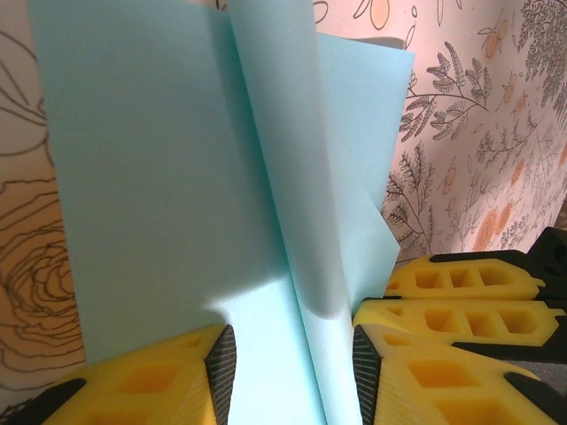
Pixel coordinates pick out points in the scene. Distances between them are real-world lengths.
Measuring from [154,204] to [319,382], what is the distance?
9.5 centimetres

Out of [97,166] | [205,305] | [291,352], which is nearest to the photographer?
[97,166]

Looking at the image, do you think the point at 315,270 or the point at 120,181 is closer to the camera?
the point at 120,181

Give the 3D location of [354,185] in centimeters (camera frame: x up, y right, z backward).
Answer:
(0.9, 2.2, -11.1)

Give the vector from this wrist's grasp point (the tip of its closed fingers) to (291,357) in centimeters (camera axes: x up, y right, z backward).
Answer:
(-1.6, 0.0, -2.5)

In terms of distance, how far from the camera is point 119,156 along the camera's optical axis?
60 mm

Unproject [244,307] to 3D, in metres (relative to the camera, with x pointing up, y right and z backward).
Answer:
(-0.026, -0.012, -0.095)

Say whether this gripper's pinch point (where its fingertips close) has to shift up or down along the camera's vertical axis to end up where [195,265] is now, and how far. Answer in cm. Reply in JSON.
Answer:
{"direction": "up", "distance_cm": 2.2}

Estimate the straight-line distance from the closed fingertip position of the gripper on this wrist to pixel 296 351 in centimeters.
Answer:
3.0

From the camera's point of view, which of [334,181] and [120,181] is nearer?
[120,181]

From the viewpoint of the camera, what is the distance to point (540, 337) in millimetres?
103

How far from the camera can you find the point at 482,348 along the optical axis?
10.3 centimetres

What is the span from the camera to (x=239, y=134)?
76 millimetres

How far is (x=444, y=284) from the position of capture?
0.131 metres

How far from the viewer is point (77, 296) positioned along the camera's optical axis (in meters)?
0.063

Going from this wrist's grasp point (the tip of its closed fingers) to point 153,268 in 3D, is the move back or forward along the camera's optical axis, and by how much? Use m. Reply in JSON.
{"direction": "back", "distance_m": 0.021}

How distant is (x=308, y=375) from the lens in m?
0.133

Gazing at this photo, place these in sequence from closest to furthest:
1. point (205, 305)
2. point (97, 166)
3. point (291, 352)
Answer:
point (97, 166) → point (205, 305) → point (291, 352)

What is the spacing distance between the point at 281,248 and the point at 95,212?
0.165 ft

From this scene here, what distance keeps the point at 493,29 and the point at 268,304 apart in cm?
15.1

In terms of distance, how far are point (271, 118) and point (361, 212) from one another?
0.054m

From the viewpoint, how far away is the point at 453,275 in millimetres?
136

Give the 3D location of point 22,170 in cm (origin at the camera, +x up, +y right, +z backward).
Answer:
(0.6, -4.0, -5.2)

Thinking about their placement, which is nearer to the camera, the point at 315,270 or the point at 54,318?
the point at 54,318

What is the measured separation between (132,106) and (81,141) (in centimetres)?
1.0

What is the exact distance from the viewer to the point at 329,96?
0.301 feet

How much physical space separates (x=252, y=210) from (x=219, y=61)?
0.035 meters
